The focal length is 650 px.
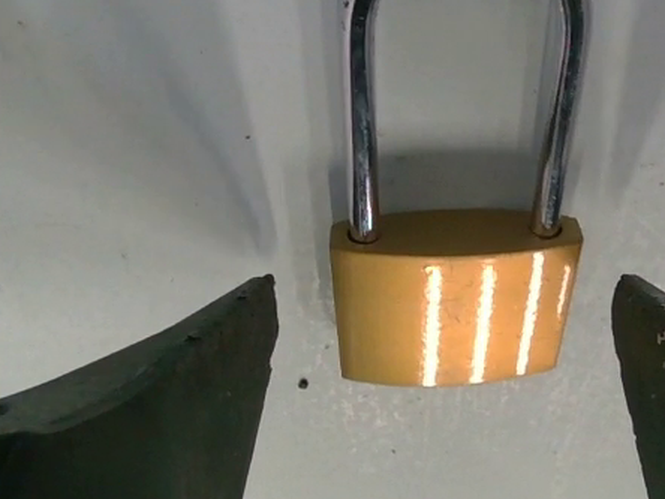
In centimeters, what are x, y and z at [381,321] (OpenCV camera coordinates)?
(1.2, 1.6, 14.8)

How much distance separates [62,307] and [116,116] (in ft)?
0.196

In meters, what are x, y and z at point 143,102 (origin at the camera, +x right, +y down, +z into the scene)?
(-0.036, -0.029, 0.134)

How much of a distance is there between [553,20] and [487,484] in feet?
0.571

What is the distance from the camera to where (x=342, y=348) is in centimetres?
16.0

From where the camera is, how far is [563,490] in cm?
23.6

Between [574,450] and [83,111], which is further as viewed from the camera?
[574,450]

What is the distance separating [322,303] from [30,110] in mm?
78

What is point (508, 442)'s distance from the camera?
0.215 meters

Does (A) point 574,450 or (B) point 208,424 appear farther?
(A) point 574,450

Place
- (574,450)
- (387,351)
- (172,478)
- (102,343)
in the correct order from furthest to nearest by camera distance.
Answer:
(574,450) > (102,343) > (387,351) > (172,478)

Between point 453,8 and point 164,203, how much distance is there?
76 mm

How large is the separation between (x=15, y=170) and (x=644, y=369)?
0.437 feet

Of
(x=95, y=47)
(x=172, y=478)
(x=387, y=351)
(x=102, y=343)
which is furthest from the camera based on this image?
(x=102, y=343)

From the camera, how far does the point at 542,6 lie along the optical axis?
11.5cm

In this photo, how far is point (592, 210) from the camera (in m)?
0.148

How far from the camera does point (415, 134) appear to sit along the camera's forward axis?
13.5 cm

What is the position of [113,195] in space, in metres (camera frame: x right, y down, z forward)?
(-0.046, -0.012, 0.149)

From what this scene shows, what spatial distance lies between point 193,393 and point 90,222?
0.064 meters

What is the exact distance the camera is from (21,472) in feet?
0.223

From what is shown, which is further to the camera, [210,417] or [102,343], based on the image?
[102,343]

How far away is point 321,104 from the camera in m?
0.132

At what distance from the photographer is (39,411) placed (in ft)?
0.268
